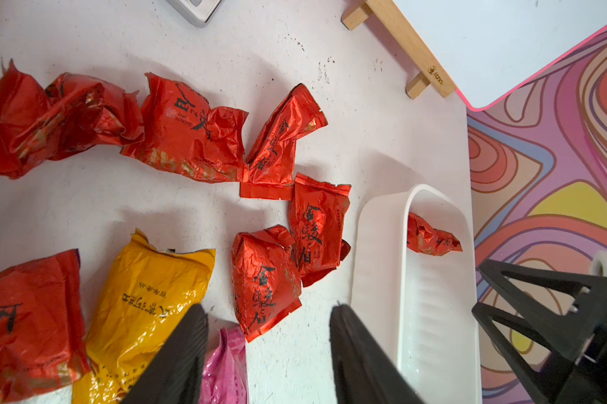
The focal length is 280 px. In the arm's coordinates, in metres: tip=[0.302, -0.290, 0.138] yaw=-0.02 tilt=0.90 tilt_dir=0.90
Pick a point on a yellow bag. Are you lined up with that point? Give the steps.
Yellow bag: at (156, 283)
Where the gripper would land if lowered straight down: (177, 281)
Gap right in the image ≈ -0.011 m
Gap up in the image ≈ -0.001 m
Image right, in the arm's axes = (cos(yaw), sin(yaw)) = (cos(-0.02), sin(-0.02)) = (1.000, -0.020)
Image up, in the arm's axes = (-sin(yaw), cos(yaw)) = (0.020, 1.000)
Move = gap right × image right + gap up × image up = -0.011 × (1.000, -0.020) + (-0.001) × (0.020, 1.000) = (-0.011, -0.001) m
Target = tip + move = (0.302, -0.290) + (-0.011, -0.001) = (0.291, -0.291) m
Length of the move = √((-0.011)² + (-0.001)²) = 0.011 m
Lined up (within 0.02 m)? 0.011 < 0.02, so yes
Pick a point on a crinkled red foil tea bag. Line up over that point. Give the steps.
Crinkled red foil tea bag: at (267, 288)
Where the gripper would land if lowered straight down: (177, 281)
Gap right in the image ≈ 0.065 m
Gap up in the image ≈ -0.013 m
Image right, in the arm's axes = (cos(yaw), sin(yaw)) = (cos(-0.02), sin(-0.02)) = (1.000, -0.020)
Image up, in the arm's axes = (-sin(yaw), cos(yaw)) = (0.020, 1.000)
Move = gap right × image right + gap up × image up = 0.065 × (1.000, -0.020) + (-0.013) × (0.020, 1.000) = (0.065, -0.014) m
Target = tip + move = (0.302, -0.290) + (0.065, -0.014) = (0.367, -0.304) m
Length of the move = √(0.065² + (-0.014)²) = 0.066 m
Lined up before moving (within 0.02 m)? 0.066 ≥ 0.02, so no
